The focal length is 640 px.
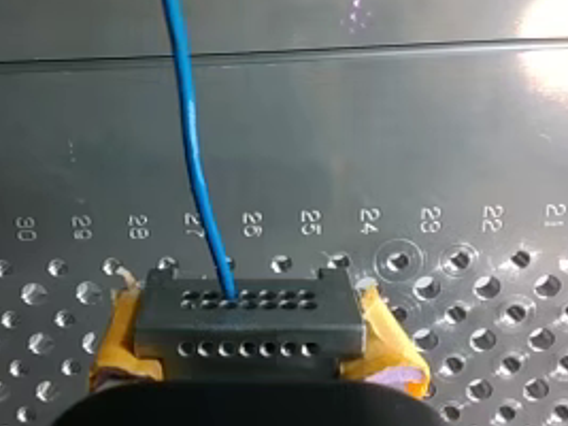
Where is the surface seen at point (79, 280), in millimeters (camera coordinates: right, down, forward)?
(-74, 24, 226)

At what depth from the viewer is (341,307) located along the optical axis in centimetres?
11.9

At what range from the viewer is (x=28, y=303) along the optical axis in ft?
0.75

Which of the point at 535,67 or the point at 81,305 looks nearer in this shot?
the point at 535,67

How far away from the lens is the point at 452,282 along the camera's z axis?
227 millimetres

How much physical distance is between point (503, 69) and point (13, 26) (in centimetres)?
15.5

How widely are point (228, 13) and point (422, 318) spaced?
0.404ft

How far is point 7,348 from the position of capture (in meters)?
0.23

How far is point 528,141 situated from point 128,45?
0.13 metres

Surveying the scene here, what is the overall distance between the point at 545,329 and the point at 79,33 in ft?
0.61

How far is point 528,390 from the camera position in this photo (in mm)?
240

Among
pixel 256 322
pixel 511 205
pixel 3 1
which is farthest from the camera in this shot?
pixel 511 205

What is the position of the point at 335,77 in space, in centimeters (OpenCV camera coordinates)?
(1.6, -4.3, 20.6)

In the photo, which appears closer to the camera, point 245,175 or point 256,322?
point 256,322

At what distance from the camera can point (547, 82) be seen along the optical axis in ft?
0.68

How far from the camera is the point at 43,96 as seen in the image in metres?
0.21

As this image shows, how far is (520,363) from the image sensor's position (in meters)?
0.24

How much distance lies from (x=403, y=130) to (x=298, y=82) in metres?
0.04

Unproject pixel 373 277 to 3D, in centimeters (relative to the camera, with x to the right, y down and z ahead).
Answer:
(3.1, 2.3, 22.6)

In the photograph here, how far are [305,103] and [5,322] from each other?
136mm

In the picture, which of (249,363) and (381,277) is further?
(381,277)

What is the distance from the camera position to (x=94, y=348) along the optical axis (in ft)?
0.77

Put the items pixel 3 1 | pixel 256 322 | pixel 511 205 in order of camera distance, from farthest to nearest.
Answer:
pixel 511 205
pixel 3 1
pixel 256 322
